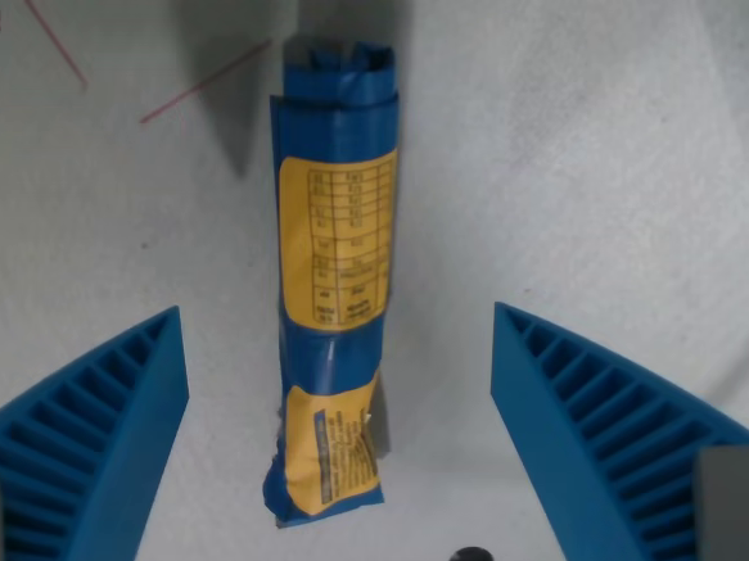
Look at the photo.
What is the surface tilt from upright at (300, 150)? Roughly 48°
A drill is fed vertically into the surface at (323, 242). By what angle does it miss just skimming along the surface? Roughly 69°
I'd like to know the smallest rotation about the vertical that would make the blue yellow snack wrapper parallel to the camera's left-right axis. Roughly 89°
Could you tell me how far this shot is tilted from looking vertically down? Roughly 24°
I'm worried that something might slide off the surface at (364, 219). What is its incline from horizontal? Roughly 25°
